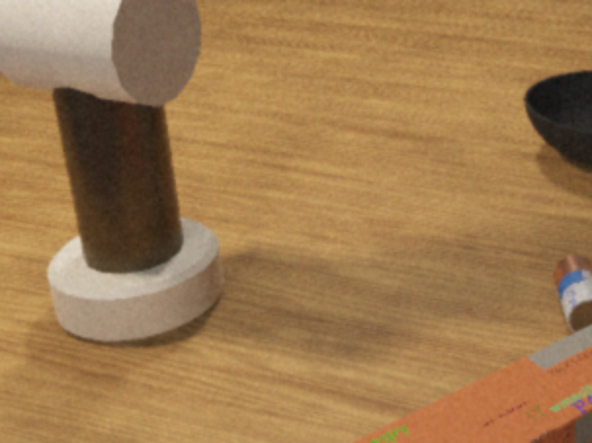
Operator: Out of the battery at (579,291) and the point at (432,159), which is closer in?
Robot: the battery at (579,291)
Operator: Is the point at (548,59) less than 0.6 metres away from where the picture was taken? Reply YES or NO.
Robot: NO
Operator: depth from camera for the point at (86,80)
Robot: 0.497 metres
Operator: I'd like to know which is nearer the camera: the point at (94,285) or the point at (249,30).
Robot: the point at (94,285)
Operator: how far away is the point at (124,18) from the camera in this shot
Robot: 0.479 metres
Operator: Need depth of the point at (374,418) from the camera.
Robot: 0.476 metres
